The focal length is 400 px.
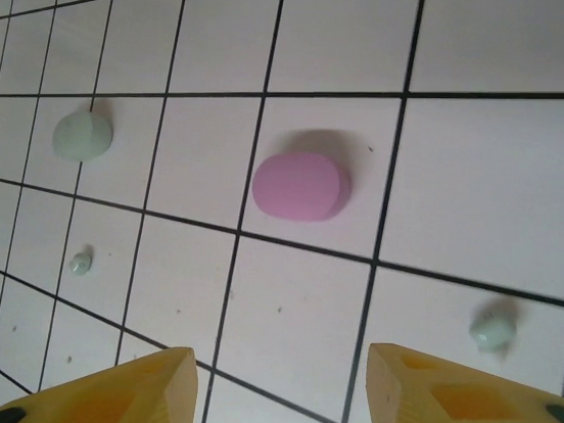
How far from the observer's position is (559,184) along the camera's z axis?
198 mm

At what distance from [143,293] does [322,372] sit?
163 millimetres

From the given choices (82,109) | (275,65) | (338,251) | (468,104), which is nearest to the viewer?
(468,104)

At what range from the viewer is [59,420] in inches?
2.39

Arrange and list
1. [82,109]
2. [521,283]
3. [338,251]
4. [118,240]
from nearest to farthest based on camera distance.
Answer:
[521,283], [338,251], [118,240], [82,109]

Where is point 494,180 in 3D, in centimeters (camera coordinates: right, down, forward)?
(11.0, -1.6, 21.2)

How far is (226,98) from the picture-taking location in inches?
12.05

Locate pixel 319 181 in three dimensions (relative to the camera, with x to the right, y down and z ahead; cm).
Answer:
(2.1, -1.7, 23.4)

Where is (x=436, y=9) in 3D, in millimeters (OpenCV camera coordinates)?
(90, -117, 236)

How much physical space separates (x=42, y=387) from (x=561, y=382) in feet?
1.380

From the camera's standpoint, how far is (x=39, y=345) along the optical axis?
38.9 centimetres

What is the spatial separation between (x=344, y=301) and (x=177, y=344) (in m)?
0.140

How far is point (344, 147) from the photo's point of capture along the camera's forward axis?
25.4cm

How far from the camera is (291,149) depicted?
27.3 cm

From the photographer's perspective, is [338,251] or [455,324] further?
[338,251]

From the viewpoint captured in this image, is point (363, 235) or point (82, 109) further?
point (82, 109)

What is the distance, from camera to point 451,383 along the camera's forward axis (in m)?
0.070

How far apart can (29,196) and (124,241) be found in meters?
0.164

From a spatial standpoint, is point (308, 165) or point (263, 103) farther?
point (263, 103)

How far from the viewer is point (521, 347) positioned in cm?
19.7

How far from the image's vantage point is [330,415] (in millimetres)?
240

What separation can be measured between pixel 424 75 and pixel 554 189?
0.303 feet

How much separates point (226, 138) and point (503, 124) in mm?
181
